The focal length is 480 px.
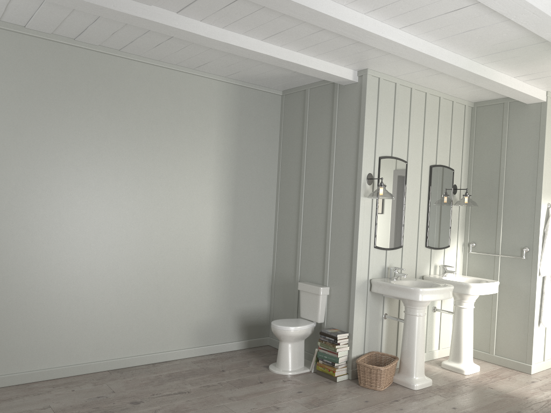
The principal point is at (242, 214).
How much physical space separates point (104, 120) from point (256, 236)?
6.43 feet

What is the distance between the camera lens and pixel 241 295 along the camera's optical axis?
4974mm

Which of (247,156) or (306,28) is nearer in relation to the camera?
(306,28)

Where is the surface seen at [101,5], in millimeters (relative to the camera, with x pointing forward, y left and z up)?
(2941, 869, 1292)

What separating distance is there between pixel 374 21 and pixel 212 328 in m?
3.16

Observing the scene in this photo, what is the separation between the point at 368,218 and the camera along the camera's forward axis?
432 cm

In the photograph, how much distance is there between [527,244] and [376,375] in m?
2.16

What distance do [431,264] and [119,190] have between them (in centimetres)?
319

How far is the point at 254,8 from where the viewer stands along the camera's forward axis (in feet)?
10.1

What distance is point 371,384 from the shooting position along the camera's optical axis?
4.04m

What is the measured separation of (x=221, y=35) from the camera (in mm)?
3454

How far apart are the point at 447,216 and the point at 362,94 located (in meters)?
1.74

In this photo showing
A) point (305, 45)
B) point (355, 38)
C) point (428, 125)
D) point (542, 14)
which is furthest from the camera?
point (428, 125)

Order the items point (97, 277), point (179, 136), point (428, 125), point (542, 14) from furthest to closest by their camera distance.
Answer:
point (428, 125) > point (179, 136) > point (97, 277) > point (542, 14)

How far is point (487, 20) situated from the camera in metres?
3.08

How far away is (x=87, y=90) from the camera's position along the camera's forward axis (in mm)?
3971

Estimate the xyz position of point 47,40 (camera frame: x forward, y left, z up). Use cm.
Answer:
(377, 154, 138)

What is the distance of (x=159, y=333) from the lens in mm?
4438

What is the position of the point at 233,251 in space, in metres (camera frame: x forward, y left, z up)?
(4.89, 0.09, -0.39)

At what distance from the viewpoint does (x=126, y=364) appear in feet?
13.9

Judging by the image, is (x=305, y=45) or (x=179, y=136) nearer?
(x=305, y=45)

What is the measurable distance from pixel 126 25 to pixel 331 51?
161 cm

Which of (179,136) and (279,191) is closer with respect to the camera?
(179,136)
